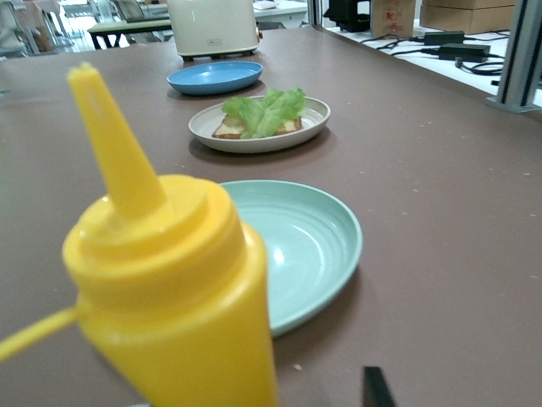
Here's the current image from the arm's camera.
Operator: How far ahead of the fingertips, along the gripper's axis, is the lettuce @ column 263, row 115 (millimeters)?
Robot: 374 mm.
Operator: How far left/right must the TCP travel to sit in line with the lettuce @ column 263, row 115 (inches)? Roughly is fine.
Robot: 2 in to the left.
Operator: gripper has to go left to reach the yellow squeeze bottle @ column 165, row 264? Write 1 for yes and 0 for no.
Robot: 1
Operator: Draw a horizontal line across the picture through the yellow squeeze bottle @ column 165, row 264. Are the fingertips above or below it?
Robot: Below.
